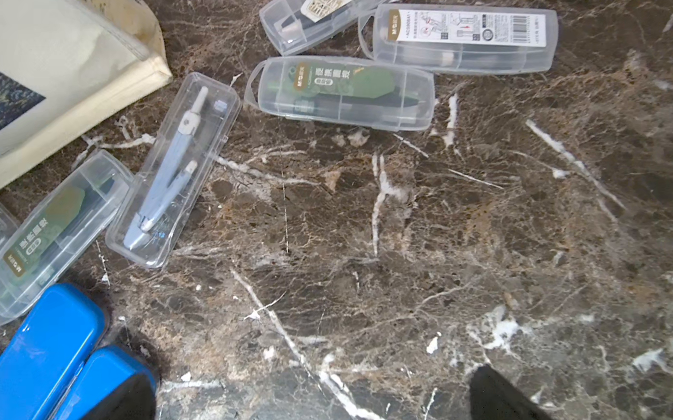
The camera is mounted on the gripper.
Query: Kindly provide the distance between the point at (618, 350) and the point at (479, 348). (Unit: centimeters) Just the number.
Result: 8.8
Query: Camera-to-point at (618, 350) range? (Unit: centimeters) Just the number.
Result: 22.9
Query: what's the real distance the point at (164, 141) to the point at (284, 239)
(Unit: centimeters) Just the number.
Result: 11.4
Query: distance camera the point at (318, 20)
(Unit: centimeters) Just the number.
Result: 24.1
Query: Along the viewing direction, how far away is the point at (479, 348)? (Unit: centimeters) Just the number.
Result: 22.9
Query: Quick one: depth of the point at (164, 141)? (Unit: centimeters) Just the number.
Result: 23.3
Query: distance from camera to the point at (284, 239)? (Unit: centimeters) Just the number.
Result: 23.7
